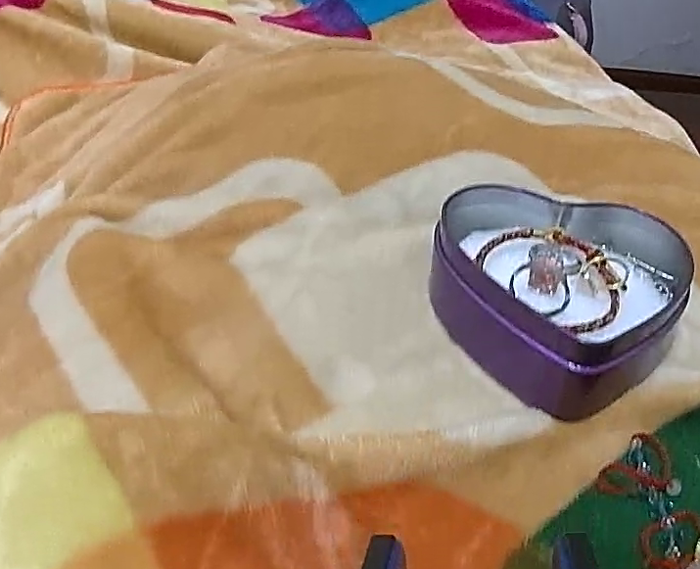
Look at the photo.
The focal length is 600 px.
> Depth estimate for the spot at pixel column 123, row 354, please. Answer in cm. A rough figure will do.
20 cm.
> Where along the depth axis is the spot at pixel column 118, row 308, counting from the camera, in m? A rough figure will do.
0.21 m.
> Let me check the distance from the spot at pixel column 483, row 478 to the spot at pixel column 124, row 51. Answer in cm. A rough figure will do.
46 cm.
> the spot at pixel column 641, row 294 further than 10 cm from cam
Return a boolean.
True
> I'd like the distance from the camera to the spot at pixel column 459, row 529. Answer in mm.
156 mm.
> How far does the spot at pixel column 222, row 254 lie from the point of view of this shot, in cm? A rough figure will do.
24 cm.
